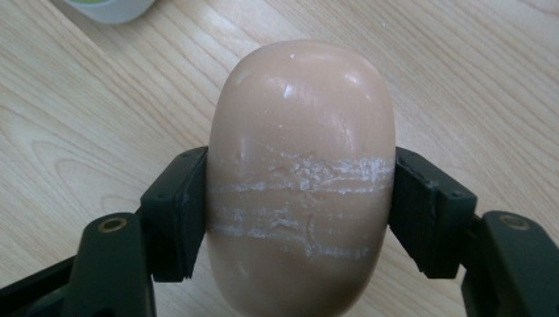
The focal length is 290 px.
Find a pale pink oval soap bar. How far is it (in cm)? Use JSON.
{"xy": [303, 148], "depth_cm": 7.8}
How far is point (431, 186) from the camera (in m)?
0.072
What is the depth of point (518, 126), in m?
0.145
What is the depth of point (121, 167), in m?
0.146
